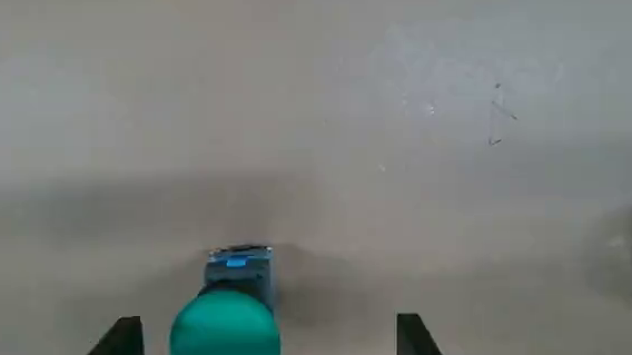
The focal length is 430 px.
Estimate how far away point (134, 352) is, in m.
0.13
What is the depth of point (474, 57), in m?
0.22
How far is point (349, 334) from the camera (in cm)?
22.4
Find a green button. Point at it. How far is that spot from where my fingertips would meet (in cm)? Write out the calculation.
Where the fingertips would meet: pixel (273, 317), depth ~ 15.6 cm
Green button: pixel (225, 336), depth ~ 15.1 cm
Ahead = object depth - fingertip depth = 15.1 - 15.6 = -0.5 cm
Right of the fingertips ~ -1.7 cm
Down from the fingertips ~ 0.5 cm
Distance = sqrt(ahead**2 + right**2 + down**2) = sqrt((-0.5)**2 + (-1.7)**2 + 0.5**2) = 1.8 cm
